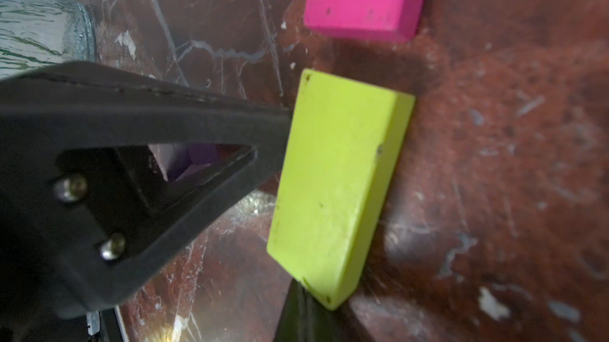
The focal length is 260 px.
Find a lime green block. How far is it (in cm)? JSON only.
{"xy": [349, 124], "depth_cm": 6.7}
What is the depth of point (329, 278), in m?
0.073
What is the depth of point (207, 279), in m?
0.148
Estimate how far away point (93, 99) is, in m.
0.067
